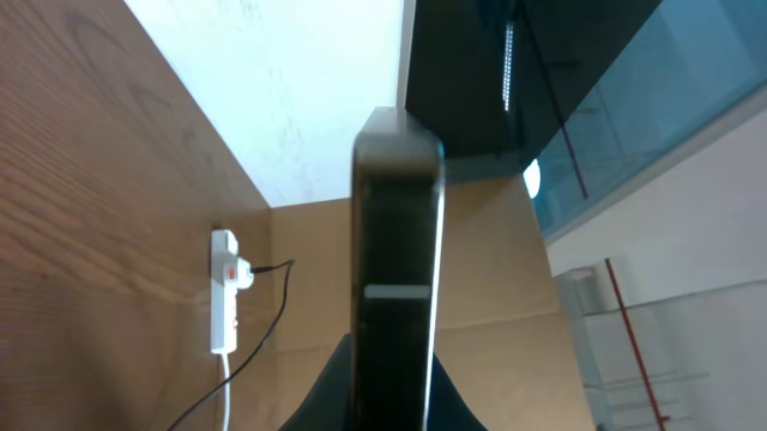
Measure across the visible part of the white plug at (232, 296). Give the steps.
Real span ~ 19.9 cm
Edges: (231, 232), (233, 349)
Span in the image = sqrt((233 - 231)**2 + (349 - 232)**2) = 117 px
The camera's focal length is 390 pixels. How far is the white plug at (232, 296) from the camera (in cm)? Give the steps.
Depth = focal length * real span / span in the image = 390 * 19.9 / 117 = 66.3 cm
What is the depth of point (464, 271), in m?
1.085
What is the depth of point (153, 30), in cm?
52.2
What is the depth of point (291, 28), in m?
0.554
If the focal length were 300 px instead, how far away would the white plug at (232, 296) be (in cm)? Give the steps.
Depth = focal length * real span / span in the image = 300 * 19.9 / 117 = 51.0 cm
